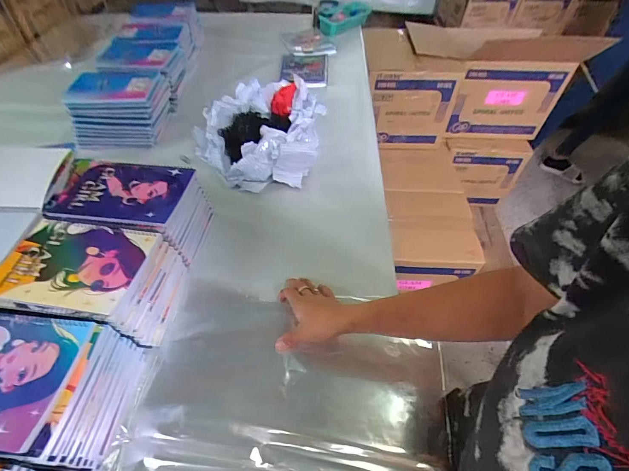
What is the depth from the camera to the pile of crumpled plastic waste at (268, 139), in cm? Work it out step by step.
Opposite edges: (194, 135), (318, 135)
True span across the view ≈ 28.2 cm
Span in pixels = 318 - 194 = 124 px
Focal length ≈ 340 px
Depth = focal length * true span / span in pixels = 340 * 28.2 / 124 = 77.3 cm
